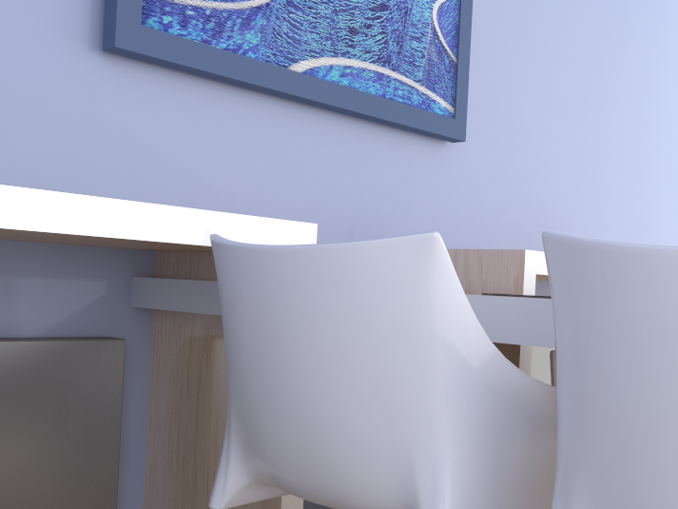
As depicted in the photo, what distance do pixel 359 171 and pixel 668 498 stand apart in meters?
1.72

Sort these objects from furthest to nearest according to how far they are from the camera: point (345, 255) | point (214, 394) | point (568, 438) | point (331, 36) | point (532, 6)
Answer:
point (532, 6) → point (331, 36) → point (214, 394) → point (345, 255) → point (568, 438)

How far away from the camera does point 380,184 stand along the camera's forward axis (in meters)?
2.49

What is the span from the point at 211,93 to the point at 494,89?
4.01 feet

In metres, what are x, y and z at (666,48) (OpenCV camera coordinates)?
(1.49, -0.94, 3.91)

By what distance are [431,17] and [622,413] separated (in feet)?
6.31

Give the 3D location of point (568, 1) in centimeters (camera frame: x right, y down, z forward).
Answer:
(87, -96, 326)

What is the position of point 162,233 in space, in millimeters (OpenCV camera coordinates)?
(-292, -34, 1389)

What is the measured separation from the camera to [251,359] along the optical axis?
118cm

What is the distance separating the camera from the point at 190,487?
178 centimetres

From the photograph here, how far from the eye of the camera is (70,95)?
5.81 feet

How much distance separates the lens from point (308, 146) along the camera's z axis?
2271mm

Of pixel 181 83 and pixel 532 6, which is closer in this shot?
pixel 181 83

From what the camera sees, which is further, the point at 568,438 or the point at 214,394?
the point at 214,394

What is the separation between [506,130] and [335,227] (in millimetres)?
926

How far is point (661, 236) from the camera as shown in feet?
12.9

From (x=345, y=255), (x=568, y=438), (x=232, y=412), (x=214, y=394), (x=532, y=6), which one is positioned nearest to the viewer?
(x=568, y=438)

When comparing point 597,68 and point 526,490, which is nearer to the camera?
point 526,490

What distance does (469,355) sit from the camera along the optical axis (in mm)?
1042

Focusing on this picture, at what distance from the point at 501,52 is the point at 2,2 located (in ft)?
5.81

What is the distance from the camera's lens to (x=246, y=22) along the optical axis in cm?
202

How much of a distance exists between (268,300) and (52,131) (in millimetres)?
850

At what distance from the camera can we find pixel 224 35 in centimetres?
198
